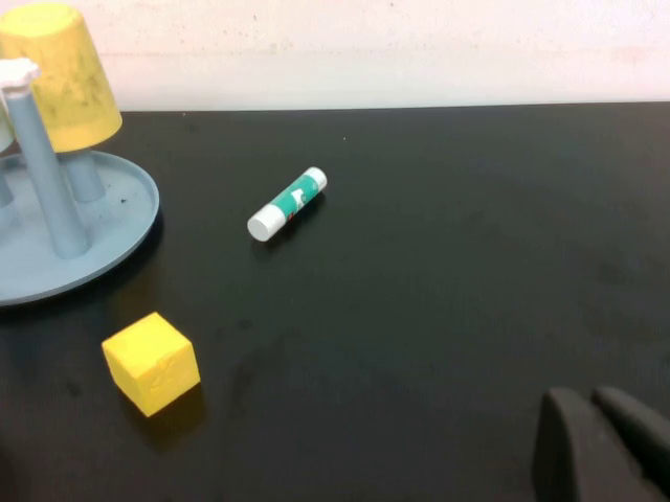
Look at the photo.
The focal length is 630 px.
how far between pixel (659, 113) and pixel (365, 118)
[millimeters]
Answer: 262 mm
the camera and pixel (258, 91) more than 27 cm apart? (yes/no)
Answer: Yes
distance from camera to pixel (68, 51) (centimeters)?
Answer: 39.5 cm
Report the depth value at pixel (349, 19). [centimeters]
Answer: 54.6 cm
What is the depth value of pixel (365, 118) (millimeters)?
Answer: 574 mm
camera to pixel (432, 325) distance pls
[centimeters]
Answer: 38.1 cm
